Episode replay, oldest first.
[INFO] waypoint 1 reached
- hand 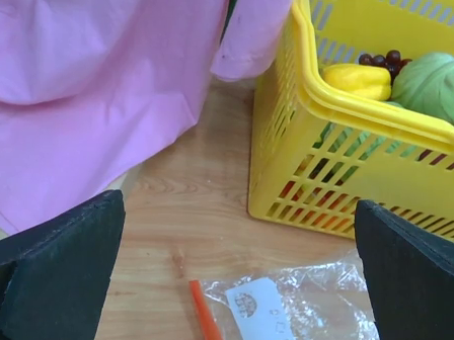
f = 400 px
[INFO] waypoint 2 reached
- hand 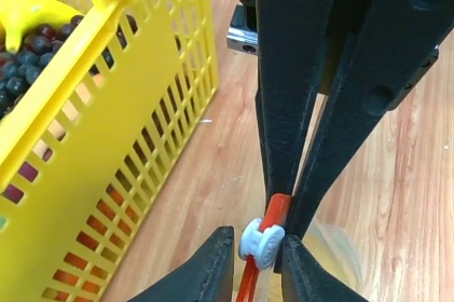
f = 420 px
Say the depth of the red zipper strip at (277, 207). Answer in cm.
14.7 cm
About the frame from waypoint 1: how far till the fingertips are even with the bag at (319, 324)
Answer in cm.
5.6 cm
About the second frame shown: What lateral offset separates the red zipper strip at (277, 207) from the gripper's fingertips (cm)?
right by 0.7 cm
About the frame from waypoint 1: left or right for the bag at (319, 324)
right
